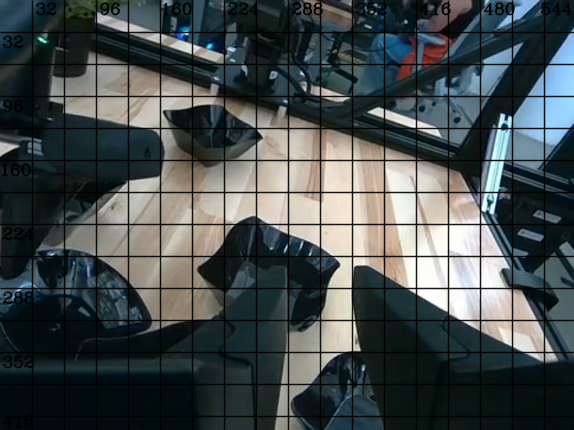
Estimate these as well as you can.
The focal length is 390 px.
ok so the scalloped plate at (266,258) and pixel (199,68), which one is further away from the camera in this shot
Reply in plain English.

Pixel (199,68), I'd say.

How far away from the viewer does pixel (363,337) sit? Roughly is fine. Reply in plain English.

Roughly 95 mm.

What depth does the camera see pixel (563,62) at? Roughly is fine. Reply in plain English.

Around 3057 mm.

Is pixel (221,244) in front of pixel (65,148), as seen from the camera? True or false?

false

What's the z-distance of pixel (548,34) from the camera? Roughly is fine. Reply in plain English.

485 mm or so.

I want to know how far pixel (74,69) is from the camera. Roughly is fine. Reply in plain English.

Looks like 485 mm.

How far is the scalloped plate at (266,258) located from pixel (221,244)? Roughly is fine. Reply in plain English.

Best guess: 40 mm.

